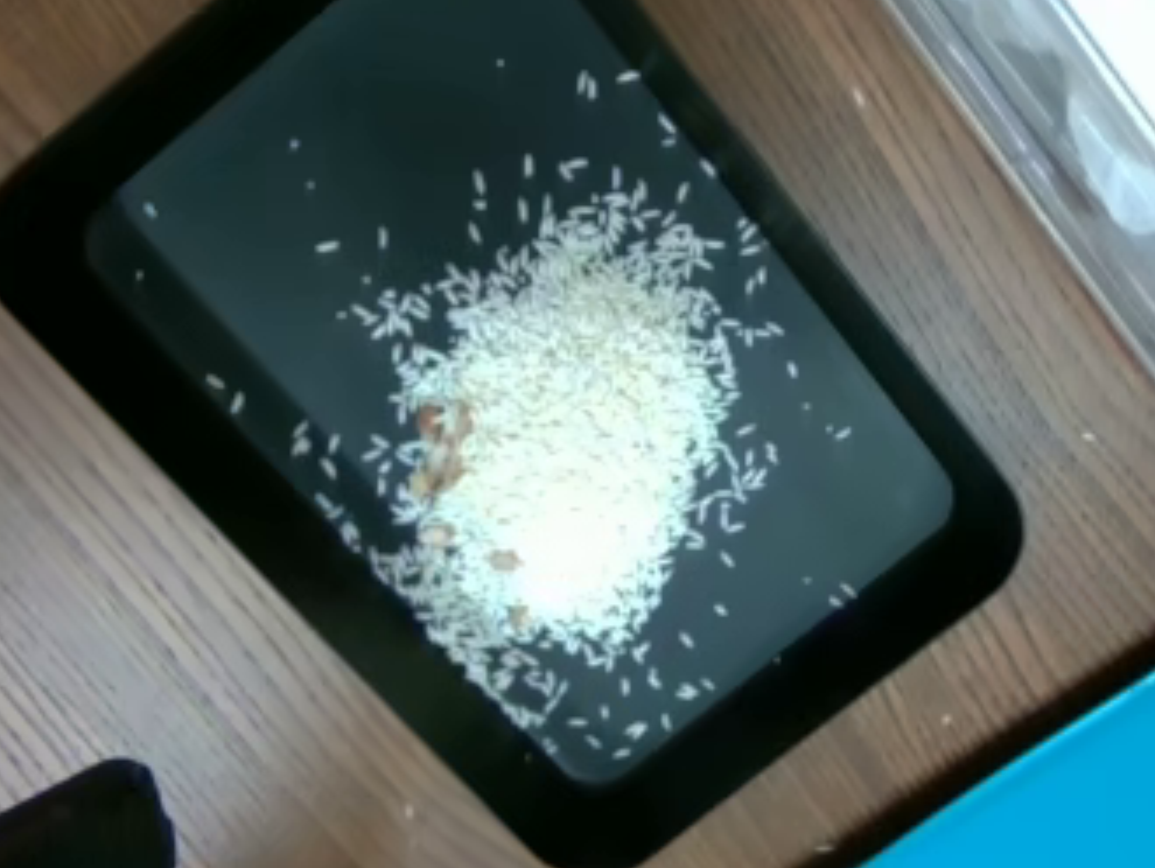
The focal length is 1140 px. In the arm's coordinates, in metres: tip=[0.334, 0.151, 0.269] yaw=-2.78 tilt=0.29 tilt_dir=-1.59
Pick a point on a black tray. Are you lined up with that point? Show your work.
Black tray: pixel (306, 124)
Going straight down, the gripper lands at: (626, 366)
Error right in the image ≈ -0.096 m
Error up in the image ≈ 0.074 m
Image right, in the arm's axes = (cos(yaw), sin(yaw)) = (cos(-2.78), sin(-2.78)) = (-0.935, -0.354)
Image up, in the arm's axes = (-sin(yaw), cos(yaw)) = (0.354, -0.935)
Move = error right × image right + error up × image up = -0.096 × (-0.935, -0.354) + 0.074 × (0.354, -0.935) = (0.116, -0.035) m
Target = tip + move = (0.334, 0.151) + (0.116, -0.035) = (0.450, 0.116) m
Length of the move = √(0.116² + (-0.035)²) = 0.121 m
Lined up (within 0.02 m)? 0.121 ≥ 0.02, so no
